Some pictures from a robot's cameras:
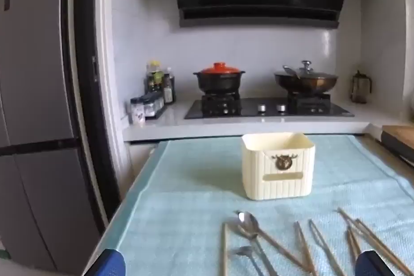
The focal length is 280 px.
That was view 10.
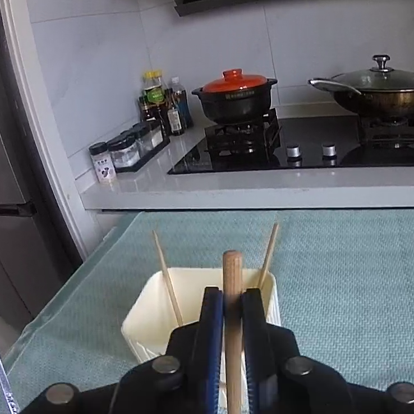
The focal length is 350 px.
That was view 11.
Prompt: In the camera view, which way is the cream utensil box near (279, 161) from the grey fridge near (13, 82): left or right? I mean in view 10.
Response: right

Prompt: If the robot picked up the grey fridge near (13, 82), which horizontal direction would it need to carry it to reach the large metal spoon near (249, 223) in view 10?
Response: right

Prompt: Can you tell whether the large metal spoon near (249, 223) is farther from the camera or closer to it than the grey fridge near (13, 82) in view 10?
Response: closer

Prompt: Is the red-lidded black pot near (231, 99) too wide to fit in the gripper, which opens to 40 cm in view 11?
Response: no

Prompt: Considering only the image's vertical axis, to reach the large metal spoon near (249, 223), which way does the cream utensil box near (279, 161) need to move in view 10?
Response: down

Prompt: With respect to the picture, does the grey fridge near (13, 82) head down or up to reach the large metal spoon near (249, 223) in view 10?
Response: down

